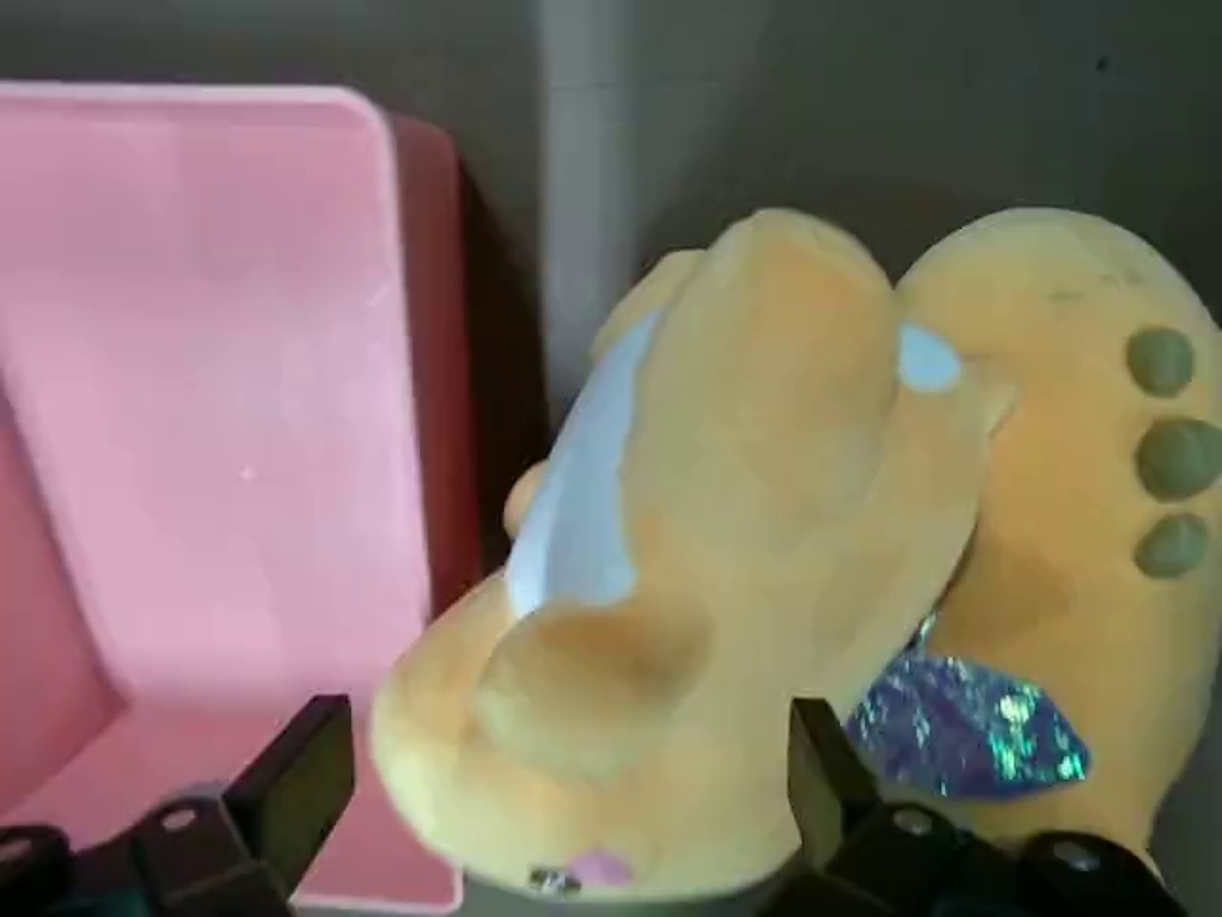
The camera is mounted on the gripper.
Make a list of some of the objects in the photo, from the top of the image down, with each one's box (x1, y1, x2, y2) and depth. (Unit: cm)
- pink plastic bin: [0, 86, 477, 911]; 34.9 cm
- yellow plush toy: [370, 212, 1222, 900]; 18.9 cm

